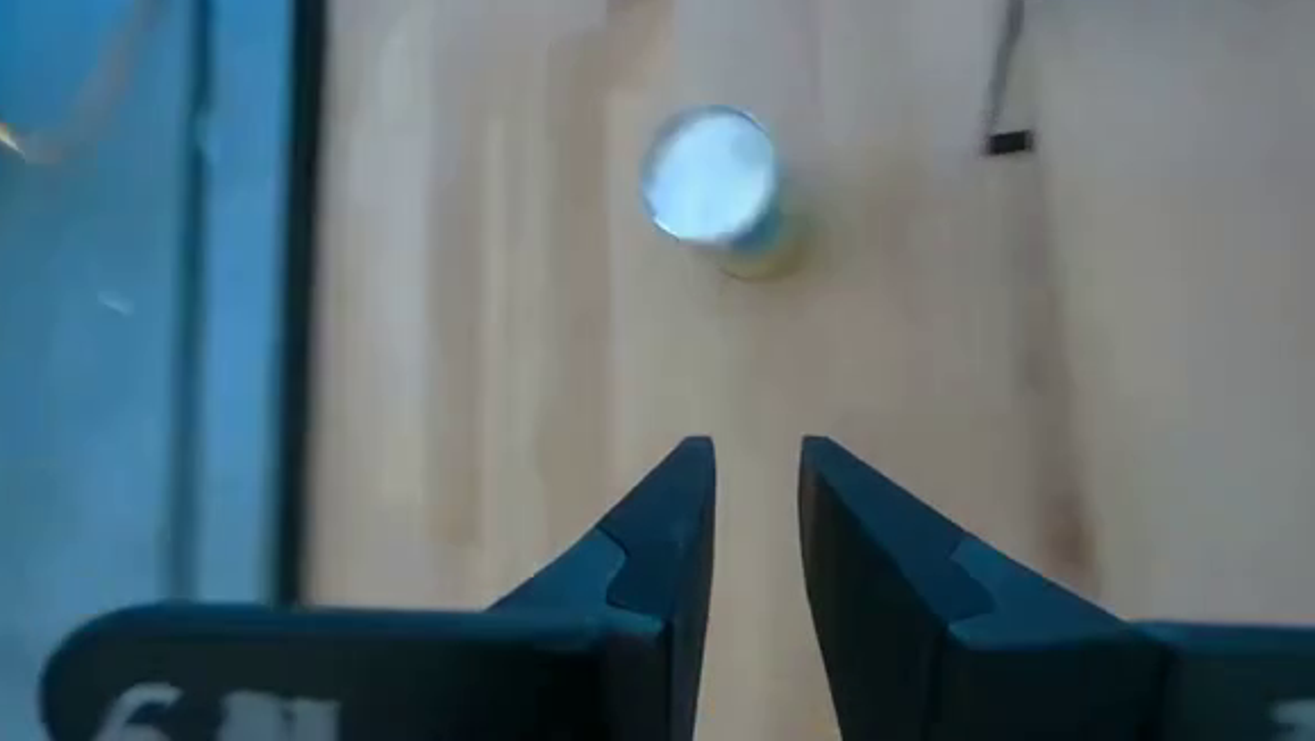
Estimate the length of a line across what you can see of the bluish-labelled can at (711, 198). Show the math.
Physical span ~ 6.7 cm
Opposite edges: (649, 217), (782, 177)
Span in pixels = sqrt((782 - 649)**2 + (217 - 177)**2) = 139 px
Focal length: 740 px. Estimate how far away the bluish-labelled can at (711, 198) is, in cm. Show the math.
Depth = focal length * physical span / span in pixels = 740 * 6.7 / 139 = 35.7 cm
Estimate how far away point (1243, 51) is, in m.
0.237
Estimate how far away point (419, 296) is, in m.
0.517
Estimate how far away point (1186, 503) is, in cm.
22.9
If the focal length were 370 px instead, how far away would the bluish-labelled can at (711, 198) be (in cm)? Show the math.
Depth = focal length * physical span / span in pixels = 370 * 6.7 / 139 = 17.8 cm
